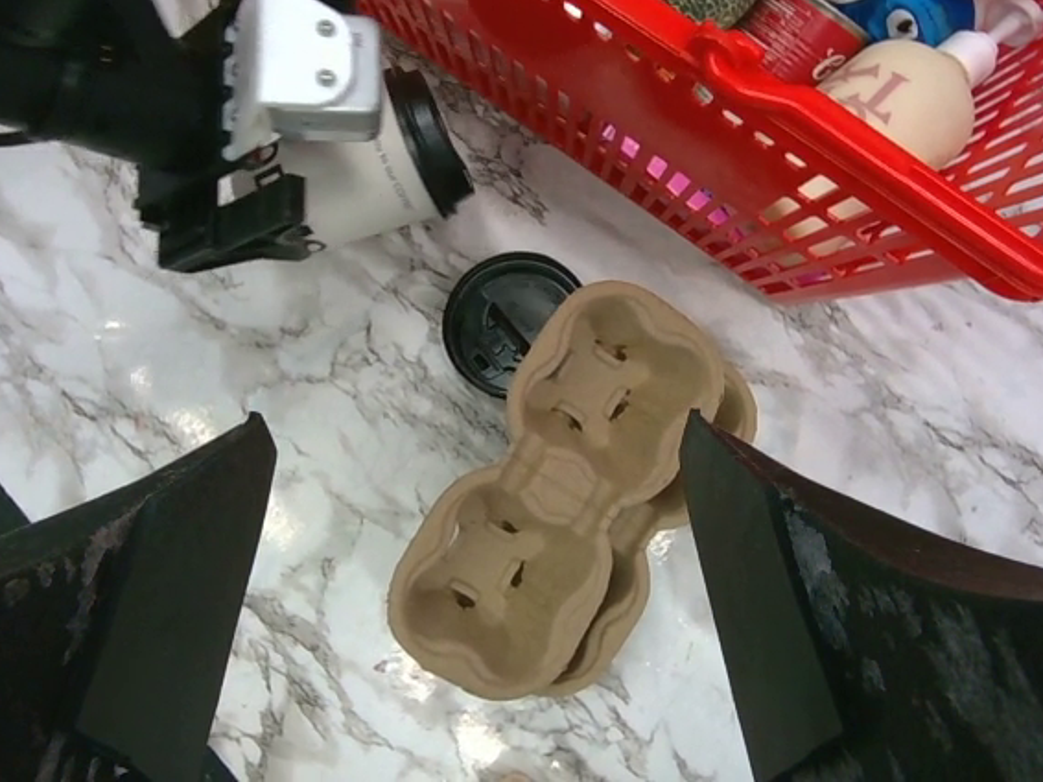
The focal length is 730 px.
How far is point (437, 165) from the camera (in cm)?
38.8
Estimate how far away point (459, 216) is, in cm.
48.8
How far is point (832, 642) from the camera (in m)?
0.083
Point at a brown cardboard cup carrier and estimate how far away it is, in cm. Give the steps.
Position in the image: (574, 487)
Edge pixels: (459, 686), (687, 318)
Span in pixels = √((687 − 459)² + (686 − 318)²) = 433 px
Real span ≈ 21.4 cm
Distance from the camera = focal length × real span ÷ span in pixels = 730 × 21.4 ÷ 433 = 36.1 cm
